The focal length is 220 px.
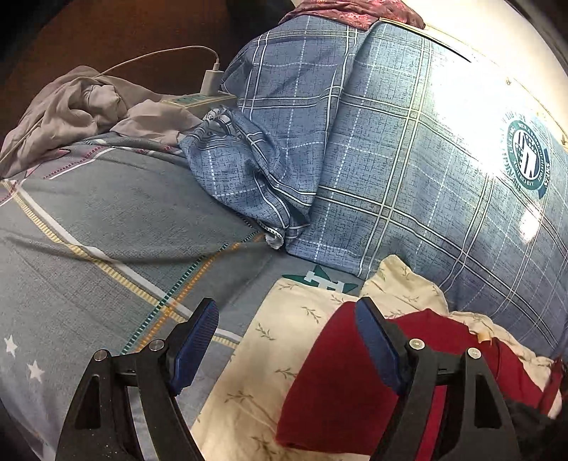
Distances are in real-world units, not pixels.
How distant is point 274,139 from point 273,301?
229mm

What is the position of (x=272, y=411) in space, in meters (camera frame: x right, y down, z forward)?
(-0.012, 0.148, 0.150)

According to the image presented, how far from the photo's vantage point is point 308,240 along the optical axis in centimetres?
35.5

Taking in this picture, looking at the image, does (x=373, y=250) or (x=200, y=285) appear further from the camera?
(x=373, y=250)

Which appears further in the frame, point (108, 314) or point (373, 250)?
point (373, 250)

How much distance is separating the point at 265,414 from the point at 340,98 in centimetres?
41.6

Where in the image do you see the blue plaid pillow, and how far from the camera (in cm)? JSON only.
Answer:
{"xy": [408, 170], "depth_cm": 26.9}

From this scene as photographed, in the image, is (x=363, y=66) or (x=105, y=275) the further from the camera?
(x=363, y=66)

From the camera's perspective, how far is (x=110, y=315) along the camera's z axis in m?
0.132

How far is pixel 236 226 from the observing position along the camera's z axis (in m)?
0.273

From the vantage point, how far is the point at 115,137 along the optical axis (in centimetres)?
19.1

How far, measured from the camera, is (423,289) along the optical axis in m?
0.289

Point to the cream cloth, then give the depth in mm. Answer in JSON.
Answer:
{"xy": [284, 337], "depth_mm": 220}

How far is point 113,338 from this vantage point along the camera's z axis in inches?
4.96

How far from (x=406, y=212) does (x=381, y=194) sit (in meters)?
0.044

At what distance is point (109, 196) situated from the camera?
16.2cm

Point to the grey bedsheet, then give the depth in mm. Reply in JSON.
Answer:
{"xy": [107, 231], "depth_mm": 149}

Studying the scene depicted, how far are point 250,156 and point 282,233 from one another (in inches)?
4.55

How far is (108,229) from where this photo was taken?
0.150m

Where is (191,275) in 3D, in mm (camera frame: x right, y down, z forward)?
(-95, 34, 206)
